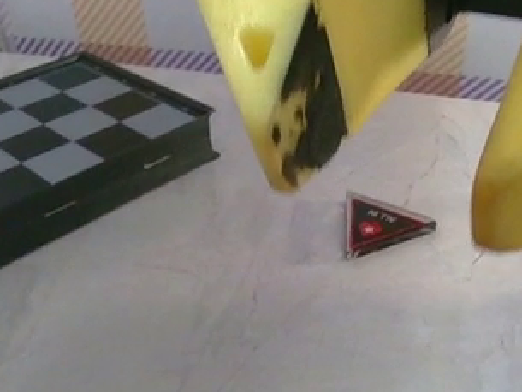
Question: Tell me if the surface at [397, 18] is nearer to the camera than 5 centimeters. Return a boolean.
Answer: False

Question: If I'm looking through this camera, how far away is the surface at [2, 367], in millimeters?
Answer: 371 millimeters

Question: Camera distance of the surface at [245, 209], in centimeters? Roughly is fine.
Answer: 48 centimeters

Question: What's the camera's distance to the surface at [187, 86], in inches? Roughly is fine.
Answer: 26 inches

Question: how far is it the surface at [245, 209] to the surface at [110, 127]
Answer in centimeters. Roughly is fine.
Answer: 12 centimeters

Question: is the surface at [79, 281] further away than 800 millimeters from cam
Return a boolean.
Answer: False

